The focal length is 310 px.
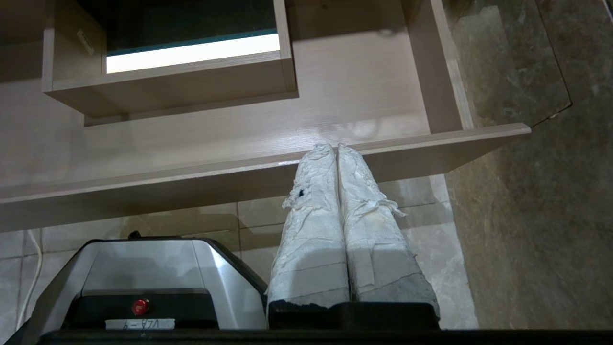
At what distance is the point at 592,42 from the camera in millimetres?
386

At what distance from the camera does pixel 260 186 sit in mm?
486

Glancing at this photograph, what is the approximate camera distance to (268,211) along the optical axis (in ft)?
2.755

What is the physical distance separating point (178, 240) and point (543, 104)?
666 millimetres

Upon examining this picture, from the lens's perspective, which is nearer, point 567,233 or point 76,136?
point 567,233

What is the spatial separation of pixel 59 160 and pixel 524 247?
91.4 cm

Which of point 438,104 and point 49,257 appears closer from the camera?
point 438,104

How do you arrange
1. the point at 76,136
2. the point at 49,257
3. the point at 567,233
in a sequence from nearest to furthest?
the point at 567,233
the point at 76,136
the point at 49,257

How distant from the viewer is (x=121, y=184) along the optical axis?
39.1cm

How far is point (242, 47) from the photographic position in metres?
0.692

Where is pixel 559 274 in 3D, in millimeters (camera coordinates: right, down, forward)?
(409, 164, 493)

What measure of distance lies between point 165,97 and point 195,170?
269mm

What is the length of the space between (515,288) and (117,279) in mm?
779

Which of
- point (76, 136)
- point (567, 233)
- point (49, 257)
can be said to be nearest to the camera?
point (567, 233)

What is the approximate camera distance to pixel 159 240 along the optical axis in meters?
0.591

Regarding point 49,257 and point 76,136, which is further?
point 49,257

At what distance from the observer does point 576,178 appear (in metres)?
0.436

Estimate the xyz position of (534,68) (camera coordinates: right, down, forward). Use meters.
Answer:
(0.360, -0.165, 0.483)

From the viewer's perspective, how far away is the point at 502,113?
57.3cm

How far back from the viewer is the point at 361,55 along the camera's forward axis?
2.117 feet

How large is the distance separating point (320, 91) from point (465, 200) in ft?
1.479

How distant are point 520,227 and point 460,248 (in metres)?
0.264

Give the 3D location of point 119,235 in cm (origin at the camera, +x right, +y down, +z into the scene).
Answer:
(-50.9, 17.3, 83.9)
